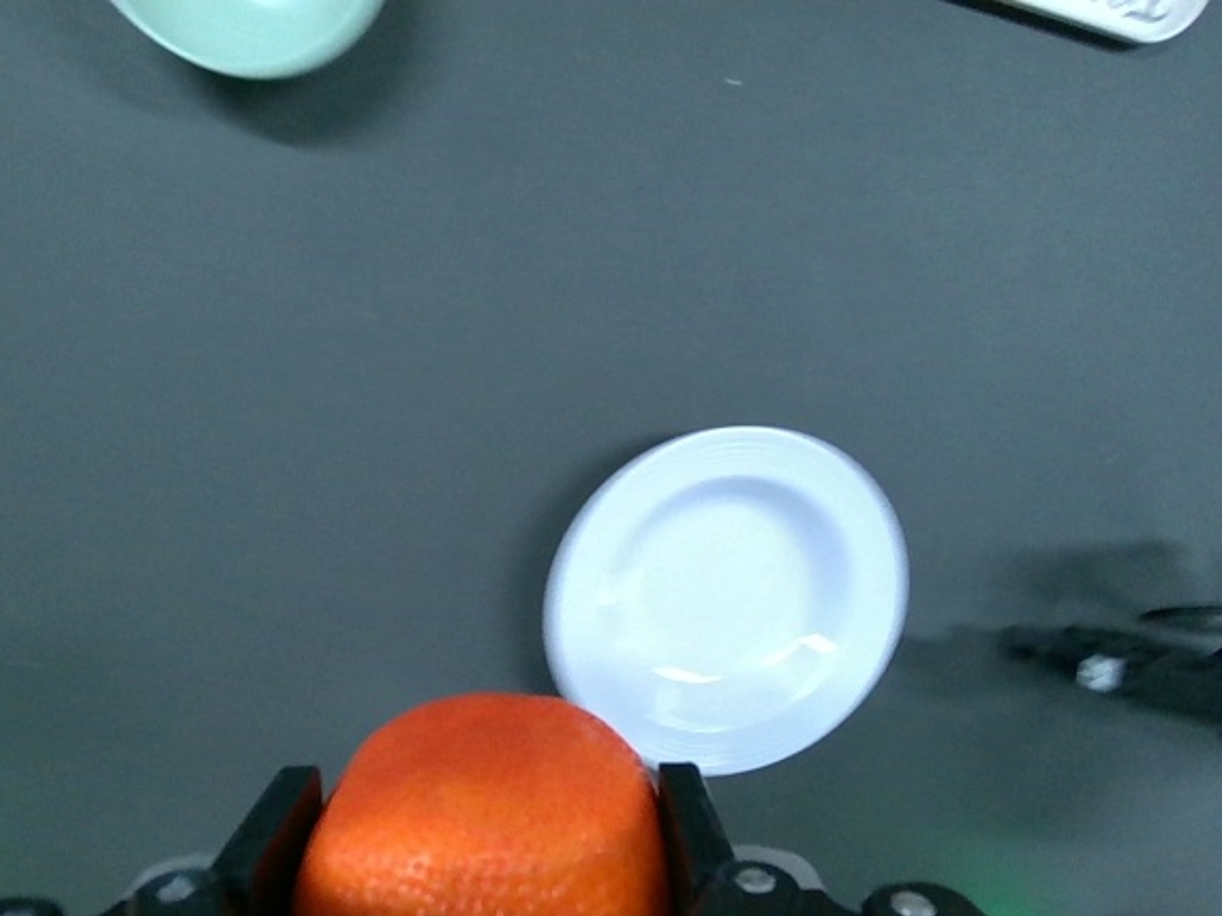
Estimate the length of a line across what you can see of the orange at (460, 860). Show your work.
Real size ~ 5.7 cm
Edge pixels: (304, 860), (664, 860)
Size in pixels = 664 - 304 = 360 px
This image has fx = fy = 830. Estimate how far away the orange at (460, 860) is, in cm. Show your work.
Distance from the camera = focal length * real size / size in pixels = 830 * 5.7 / 360 = 13.1 cm
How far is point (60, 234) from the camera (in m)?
0.43
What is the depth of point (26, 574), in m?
0.46
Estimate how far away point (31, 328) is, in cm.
43.4
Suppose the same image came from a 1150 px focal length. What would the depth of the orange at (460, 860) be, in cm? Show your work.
Distance from the camera = focal length * real size / size in pixels = 1150 * 5.7 / 360 = 18.2 cm
